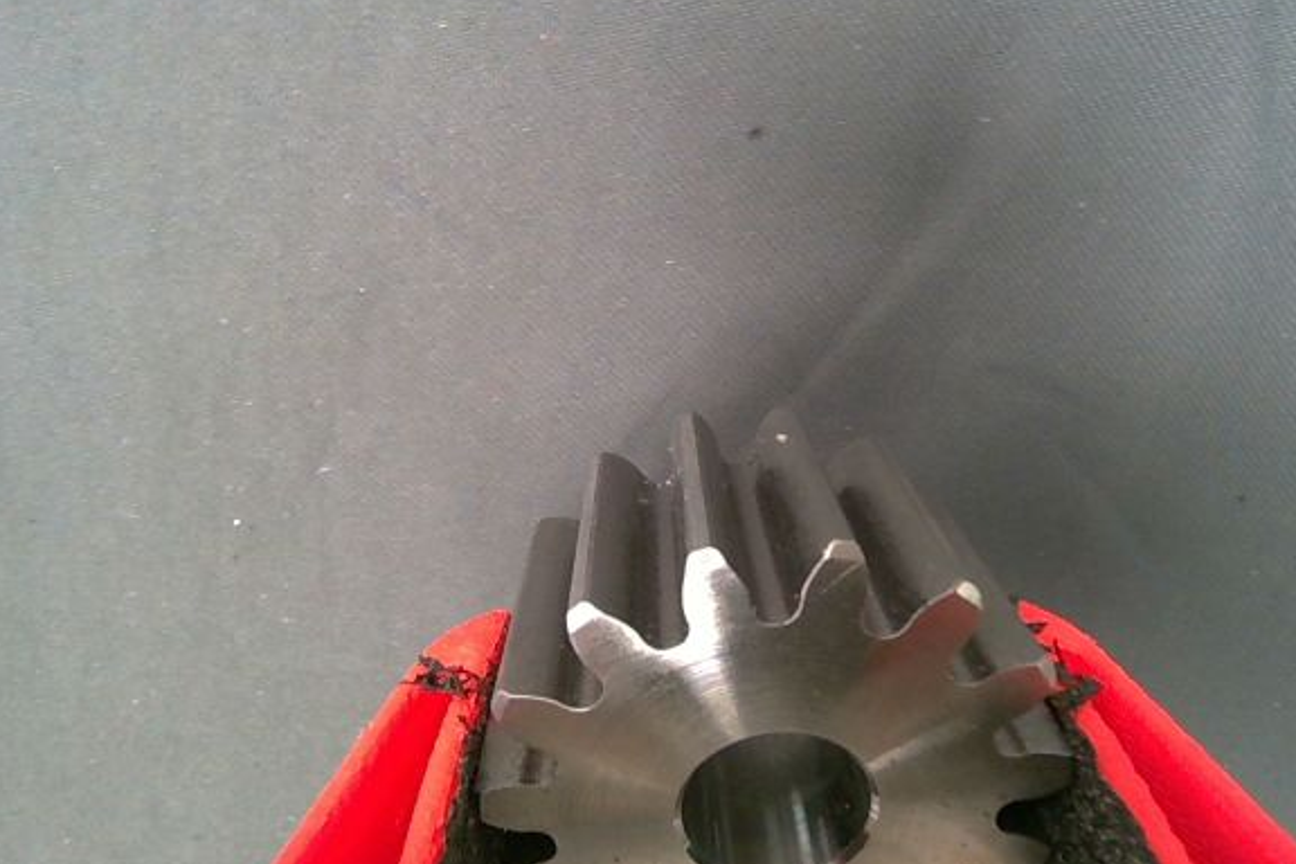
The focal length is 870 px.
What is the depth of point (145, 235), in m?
0.13
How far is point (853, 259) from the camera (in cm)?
13.8
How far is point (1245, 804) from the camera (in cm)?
6.5
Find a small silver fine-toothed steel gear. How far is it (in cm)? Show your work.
Position in the image: (768, 714)
Edges: (498, 681), (1056, 681)
Size in the image = 1056 - 498 = 558 px
Real size ~ 4.6 cm
Depth = focal length * real size / size in the image = 870 * 4.6 / 558 = 7.2 cm
